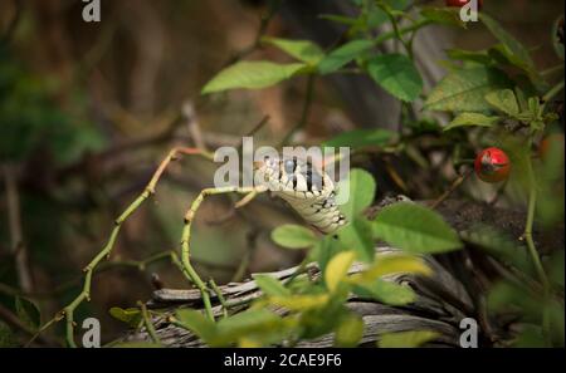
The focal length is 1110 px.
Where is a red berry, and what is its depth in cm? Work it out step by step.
Pixel: (492, 165)
Opposite edges: (474, 162), (510, 168)
Size in pixels = √((510 - 474)² + (168 - 162)²) = 36 px
True size ≈ 1.4 cm
Distance from the camera = focal length × true size / size in pixels = 1110 × 1.4 / 36 = 43.2 cm
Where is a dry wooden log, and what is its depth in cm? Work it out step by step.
Pixel: (379, 317)
Opposite edges: (122, 339), (560, 237)
Size in pixels = √((560 - 122)² + (339 - 237)²) = 450 px
True size ≈ 19.1 cm
Distance from the camera = focal length × true size / size in pixels = 1110 × 19.1 / 450 = 47.1 cm
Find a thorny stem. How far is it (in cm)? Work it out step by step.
Pixel: (111, 243)
Opposite edges: (28, 343), (181, 147)
Size in pixels = √((181 - 28)² + (343 - 147)²) = 249 px
True size ≈ 9.7 cm
Distance from the camera = focal length × true size / size in pixels = 1110 × 9.7 / 249 = 43.2 cm
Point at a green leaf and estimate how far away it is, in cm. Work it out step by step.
Pixel: (252, 75)
Opposite edges: (203, 88), (306, 65)
Size in pixels = √((306 - 203)² + (88 - 65)²) = 106 px
True size ≈ 5.0 cm
Distance from the camera = focal length × true size / size in pixels = 1110 × 5.0 / 106 = 52.4 cm
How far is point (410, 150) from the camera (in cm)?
55.5
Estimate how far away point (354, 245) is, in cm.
37.9
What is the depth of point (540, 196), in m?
0.467
